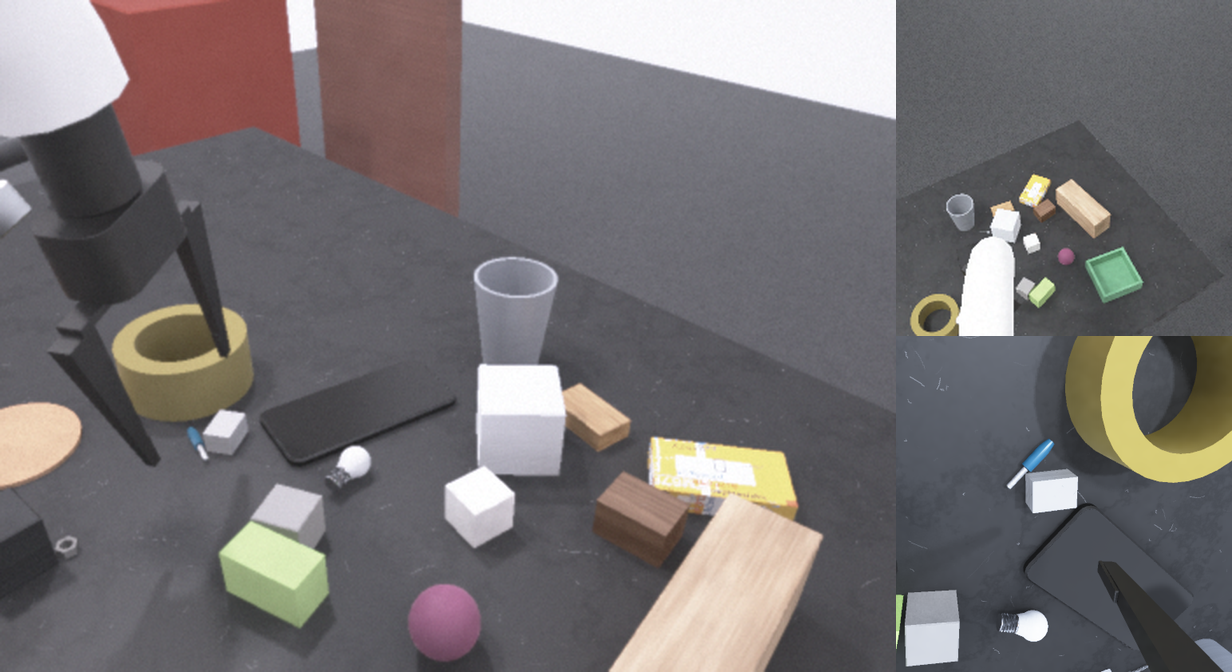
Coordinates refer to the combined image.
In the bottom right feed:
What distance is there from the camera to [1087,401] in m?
0.185

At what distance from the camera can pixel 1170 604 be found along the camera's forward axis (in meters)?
0.312

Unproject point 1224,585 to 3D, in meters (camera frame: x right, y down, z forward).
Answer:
(0.144, 0.075, 0.340)

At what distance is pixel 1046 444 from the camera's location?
0.213 meters

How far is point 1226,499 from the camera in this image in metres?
0.297

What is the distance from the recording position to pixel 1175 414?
0.811 feet

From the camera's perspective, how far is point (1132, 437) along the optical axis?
7.30 inches

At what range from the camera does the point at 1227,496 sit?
0.296 m

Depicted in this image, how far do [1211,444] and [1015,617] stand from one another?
17.7 centimetres

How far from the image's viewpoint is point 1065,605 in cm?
28.2

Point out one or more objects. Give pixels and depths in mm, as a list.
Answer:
- plug (1032, 461): 213 mm
- block (1051, 490): 214 mm
- bulb (1024, 624): 251 mm

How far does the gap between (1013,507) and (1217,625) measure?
0.253 meters

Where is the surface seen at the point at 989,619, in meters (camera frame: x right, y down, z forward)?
(-0.061, 0.093, 0.260)

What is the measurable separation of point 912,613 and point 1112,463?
172 mm
